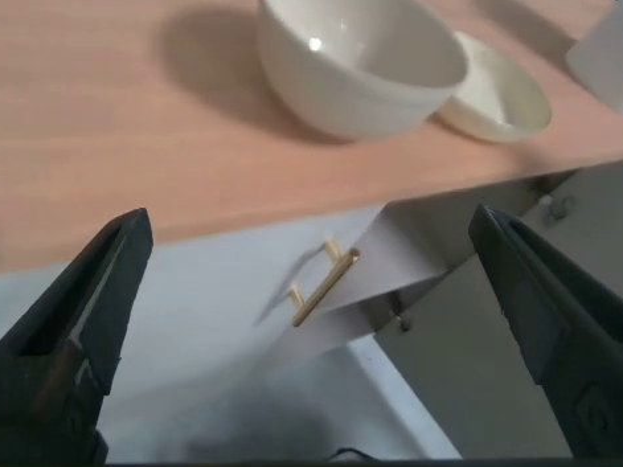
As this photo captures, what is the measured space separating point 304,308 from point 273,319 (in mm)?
81

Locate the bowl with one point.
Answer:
(360, 64)

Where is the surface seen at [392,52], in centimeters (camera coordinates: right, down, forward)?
(6.2, -14.0, 33.8)

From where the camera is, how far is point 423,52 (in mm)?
321

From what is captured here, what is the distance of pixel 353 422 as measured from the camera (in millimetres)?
1011

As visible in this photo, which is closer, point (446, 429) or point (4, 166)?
point (4, 166)

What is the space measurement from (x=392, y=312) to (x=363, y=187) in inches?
27.93

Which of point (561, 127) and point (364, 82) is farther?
point (561, 127)

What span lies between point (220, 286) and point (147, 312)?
0.058 meters

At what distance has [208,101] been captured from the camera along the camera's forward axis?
27.3 centimetres

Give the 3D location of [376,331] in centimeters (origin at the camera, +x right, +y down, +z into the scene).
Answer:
(15.0, 22.7, 100.6)

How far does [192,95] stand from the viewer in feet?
0.887

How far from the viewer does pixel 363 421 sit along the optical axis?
3.355ft

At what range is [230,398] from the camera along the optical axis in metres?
0.910

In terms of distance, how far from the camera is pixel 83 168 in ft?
0.668

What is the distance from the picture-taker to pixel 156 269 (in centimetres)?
26.1

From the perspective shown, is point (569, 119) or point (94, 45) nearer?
point (94, 45)

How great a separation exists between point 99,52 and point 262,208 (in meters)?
0.151
